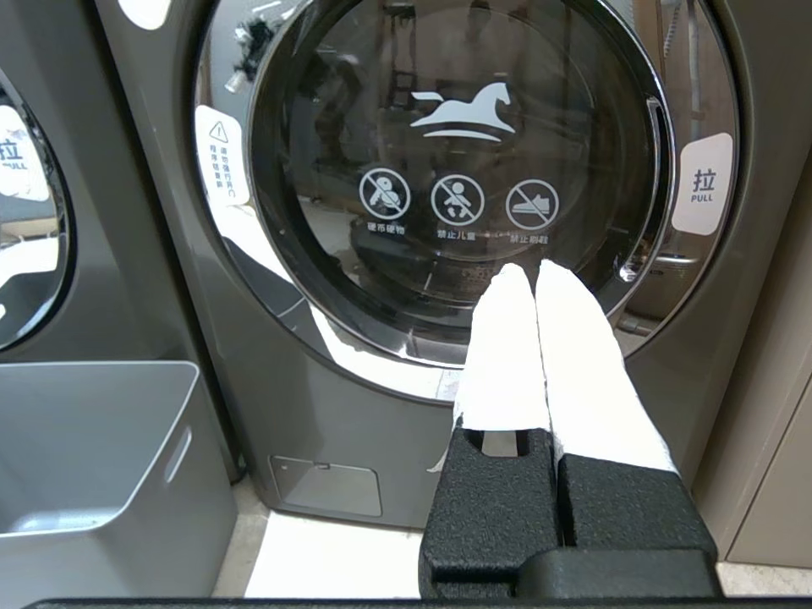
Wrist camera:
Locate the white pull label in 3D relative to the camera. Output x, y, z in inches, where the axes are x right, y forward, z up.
(8.2, 20.0, 5.7)
